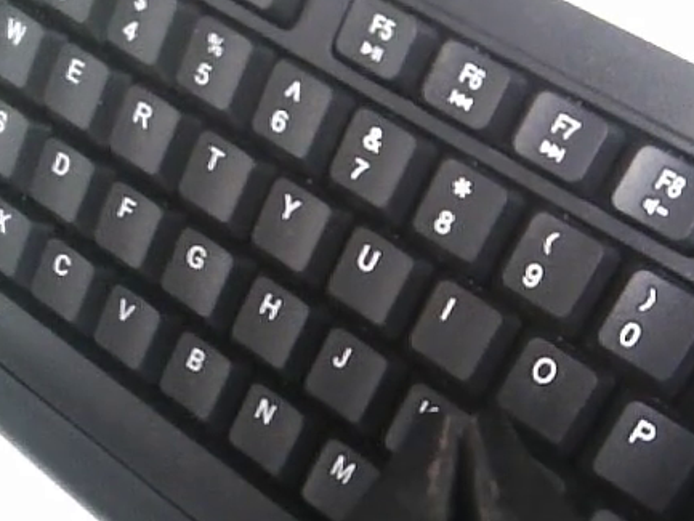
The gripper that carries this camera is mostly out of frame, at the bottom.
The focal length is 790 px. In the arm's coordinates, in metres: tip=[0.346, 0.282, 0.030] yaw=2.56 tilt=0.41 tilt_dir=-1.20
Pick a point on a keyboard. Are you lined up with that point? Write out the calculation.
Keyboard: at (282, 202)
Spot straight below the gripper: (498, 466)
Gap right in the picture ~ -0.045 m
Gap up in the picture ~ 0.046 m
Picture right, in the arm's axes = (cos(yaw), sin(yaw)) = (cos(2.56), sin(2.56)) = (-0.836, 0.549)
Picture up, in the arm's axes = (-sin(yaw), cos(yaw)) = (-0.549, -0.836)
Move = gap right * picture right + gap up * picture up = -0.045 * (-0.836, 0.549) + 0.046 * (-0.549, -0.836) = (0.012, -0.063) m
New position = tip + move = (0.346, 0.282) + (0.012, -0.063) = (0.358, 0.219) m
Length of the move = sqrt(0.012**2 + (-0.063)**2) = 0.064 m
Lined up (within 0.02 m)? 0.064 >= 0.02, so no
